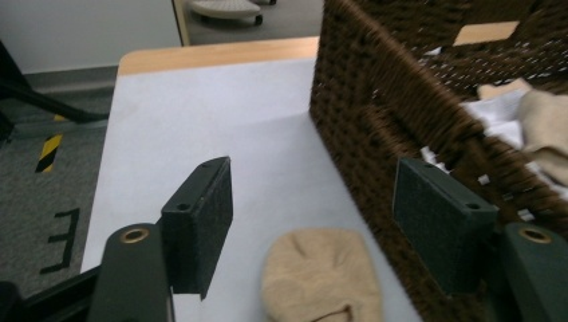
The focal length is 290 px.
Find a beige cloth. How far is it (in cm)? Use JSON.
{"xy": [320, 285], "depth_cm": 18.2}
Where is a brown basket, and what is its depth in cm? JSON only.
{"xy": [389, 90], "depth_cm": 17.2}
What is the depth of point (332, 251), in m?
0.200
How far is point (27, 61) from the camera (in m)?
1.234
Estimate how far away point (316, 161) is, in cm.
27.1
